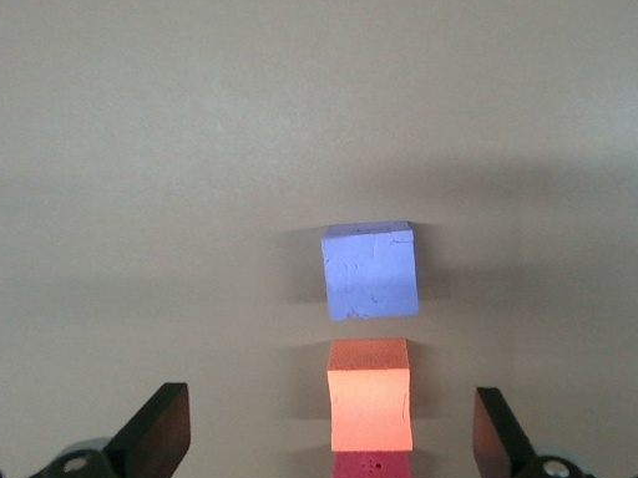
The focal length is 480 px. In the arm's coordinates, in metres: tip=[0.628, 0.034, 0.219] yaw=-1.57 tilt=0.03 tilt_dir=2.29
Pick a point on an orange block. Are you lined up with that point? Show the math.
Orange block: at (368, 369)
Spot straight below the gripper: (354, 296)
Gap right in the image ≈ 0.009 m
Gap up in the image ≈ -0.056 m
Image right, in the arm's axes = (cos(yaw), sin(yaw)) = (cos(-1.57), sin(-1.57)) = (0.001, -1.000)
Image up, in the arm's axes = (-sin(yaw), cos(yaw)) = (1.000, 0.001)
Move = gap right × image right + gap up × image up = 0.009 × (0.001, -1.000) + (-0.056) × (1.000, 0.001) = (-0.056, -0.009) m
Goal = tip + move = (0.628, 0.034) + (-0.056, -0.009) = (0.572, 0.025) m
Distance to move = √((-0.056)² + (-0.009)²) = 0.057 m
Lined up (within 0.02 m)? 0.057 ≥ 0.02, so no
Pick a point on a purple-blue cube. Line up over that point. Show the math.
Purple-blue cube: at (368, 257)
Spot straight below the gripper: (354, 296)
Gap right in the image ≈ 0.010 m
Gap up in the image ≈ 0.027 m
Image right, in the arm's axes = (cos(yaw), sin(yaw)) = (cos(-1.57), sin(-1.57)) = (0.001, -1.000)
Image up, in the arm's axes = (-sin(yaw), cos(yaw)) = (1.000, 0.001)
Move = gap right × image right + gap up × image up = 0.010 × (0.001, -1.000) + 0.027 × (1.000, 0.001) = (0.027, -0.010) m
Goal = tip + move = (0.628, 0.034) + (0.027, -0.010) = (0.655, 0.024) m
Distance to move = √(0.027² + (-0.010)²) = 0.029 m
Lined up before moving (within 0.02 m)? 0.029 ≥ 0.02, so no
